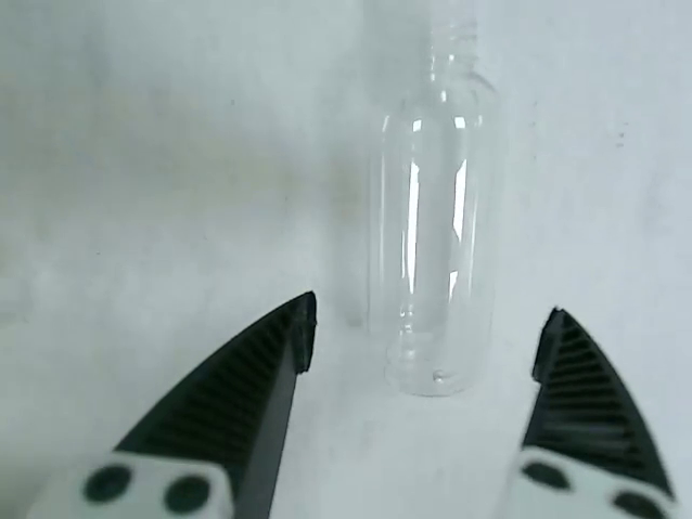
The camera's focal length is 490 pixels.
(1) Which one is closer up, point (383, 390) or point (561, 127)?
Solution: Point (561, 127).
(2) So how far away from us is point (653, 305) in this picture in mm?
Solution: Approximately 196 millimetres.
(3) Depth check: is point (465, 254) in front of point (118, 467) from the camera's point of view?
Solution: No.
